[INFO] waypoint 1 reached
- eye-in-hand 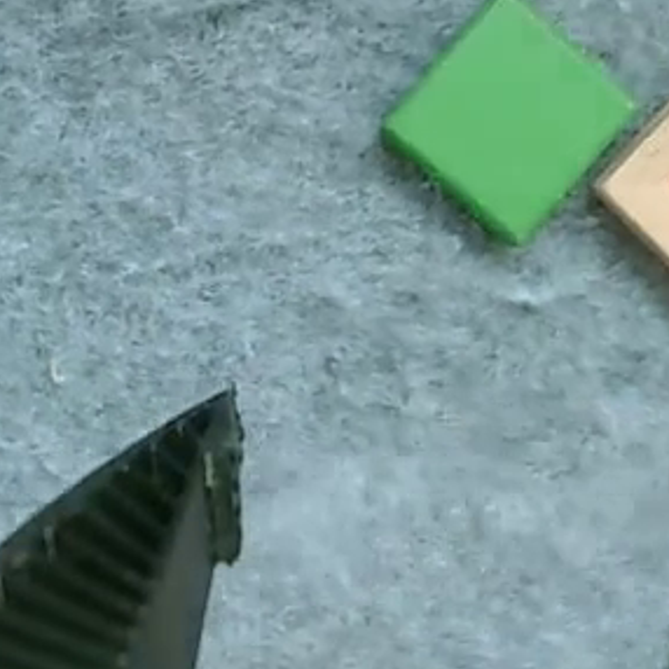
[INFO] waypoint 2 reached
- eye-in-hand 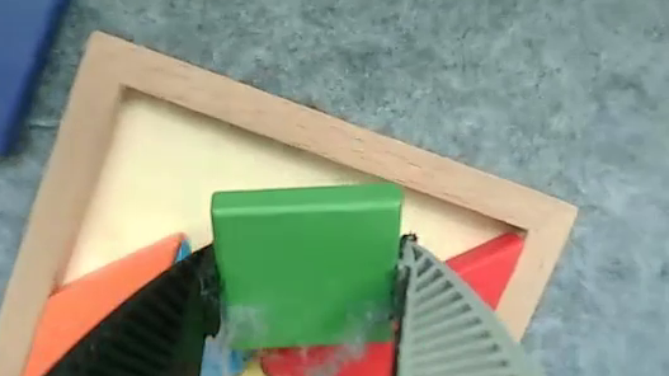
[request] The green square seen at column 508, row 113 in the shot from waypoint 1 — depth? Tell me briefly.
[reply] About 19.8 cm.
